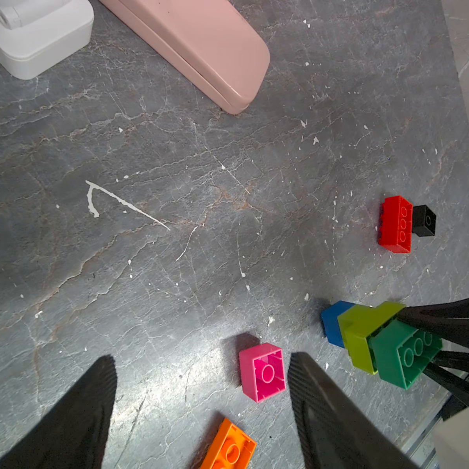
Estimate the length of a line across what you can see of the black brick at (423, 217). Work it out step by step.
Actual size: about 4.2 cm
Edge pixels: (423, 236), (424, 205)
Apparent size = sqrt((424 - 423)^2 + (236 - 205)^2) = 31 px
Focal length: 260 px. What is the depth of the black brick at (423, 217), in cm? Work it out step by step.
Depth = focal length * actual size / apparent size = 260 * 4.2 / 31 = 35.2 cm
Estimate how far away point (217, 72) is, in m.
0.214
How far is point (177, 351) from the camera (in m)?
0.200
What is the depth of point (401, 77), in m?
0.424
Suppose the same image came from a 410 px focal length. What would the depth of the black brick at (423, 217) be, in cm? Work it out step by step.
Depth = focal length * actual size / apparent size = 410 * 4.2 / 31 = 55.5 cm
